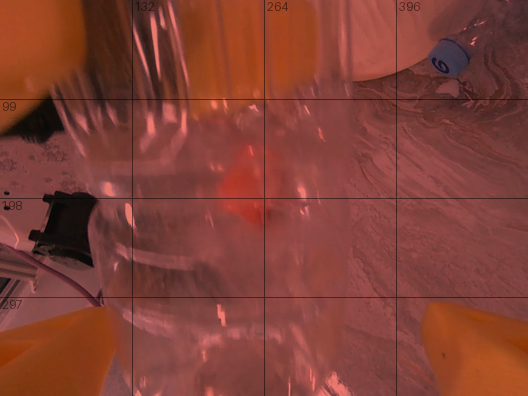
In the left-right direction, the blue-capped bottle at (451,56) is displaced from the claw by 16 cm to the right.
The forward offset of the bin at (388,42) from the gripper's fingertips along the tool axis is 27 cm.
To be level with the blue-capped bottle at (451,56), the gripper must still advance 23 cm.
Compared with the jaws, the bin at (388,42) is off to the right.
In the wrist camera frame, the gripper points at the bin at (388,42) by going up.
